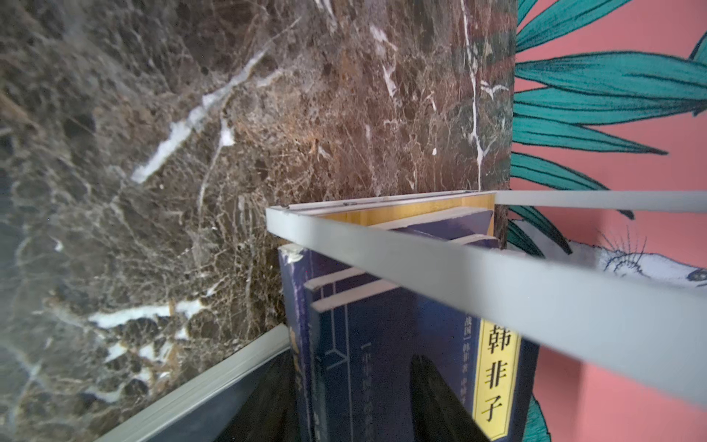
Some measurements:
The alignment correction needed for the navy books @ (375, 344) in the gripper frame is 1 cm right and 1 cm up.
